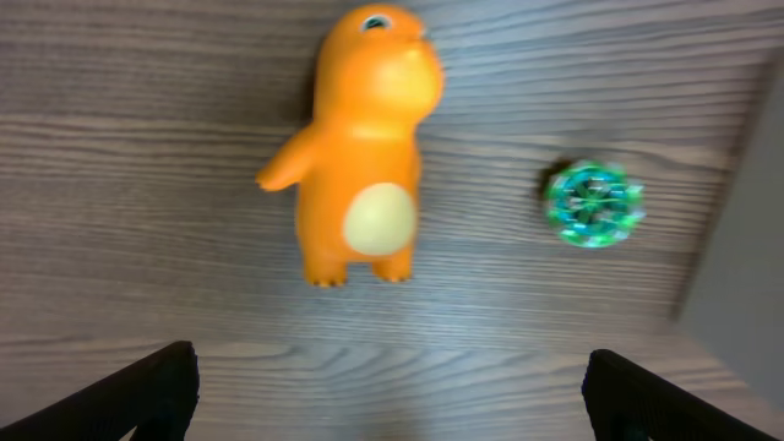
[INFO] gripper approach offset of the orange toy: 11.0 centimetres
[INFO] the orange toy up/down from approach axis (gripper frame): 1.4 centimetres up
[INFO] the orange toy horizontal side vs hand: left
